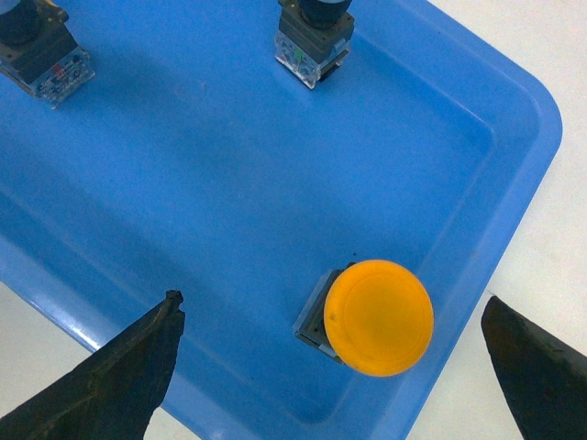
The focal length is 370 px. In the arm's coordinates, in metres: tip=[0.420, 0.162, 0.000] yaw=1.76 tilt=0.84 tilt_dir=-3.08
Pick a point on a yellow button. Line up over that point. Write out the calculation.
Yellow button: pixel (378, 317)
Where the gripper would land: (320, 316)
Error right in the picture ~ 0.018 m
Error up in the picture ~ 0.001 m
Picture right, in the arm's axes = (cos(yaw), sin(yaw)) = (cos(1.76), sin(1.76)) = (-0.188, 0.982)
Picture up, in the arm's axes = (-sin(yaw), cos(yaw)) = (-0.982, -0.188)
Move = error right * picture right + error up * picture up = 0.018 * (-0.188, 0.982) + 0.001 * (-0.982, -0.188) = (-0.004, 0.017) m
Target = tip + move = (0.420, 0.162) + (-0.004, 0.017) = (0.416, 0.179) m
Distance to move = sqrt((-0.004)**2 + 0.017**2) = 0.017 m
Lined up to begin with (within 0.02 m)? 0.017 < 0.02, so yes
